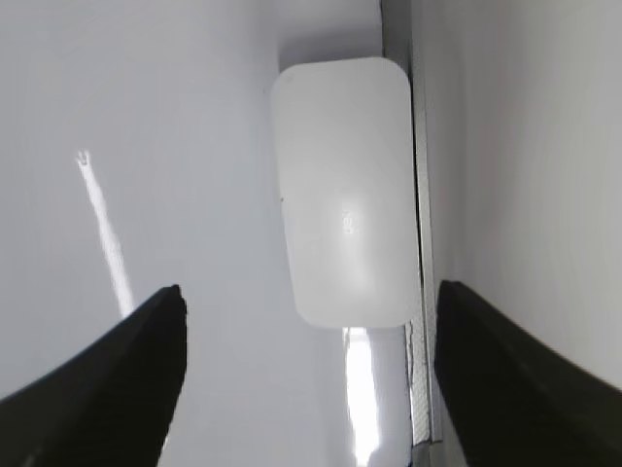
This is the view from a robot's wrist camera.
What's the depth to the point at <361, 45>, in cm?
Close to 24.2 cm.

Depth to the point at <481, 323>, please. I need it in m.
It's roughly 0.094 m from the lens.

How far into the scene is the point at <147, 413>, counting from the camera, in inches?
Looks like 3.8 in.

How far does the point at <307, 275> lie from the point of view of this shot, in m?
It's roughly 0.267 m from the lens.

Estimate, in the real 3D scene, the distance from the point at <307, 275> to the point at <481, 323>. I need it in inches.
~7.0 in

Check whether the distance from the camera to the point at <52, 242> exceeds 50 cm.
No

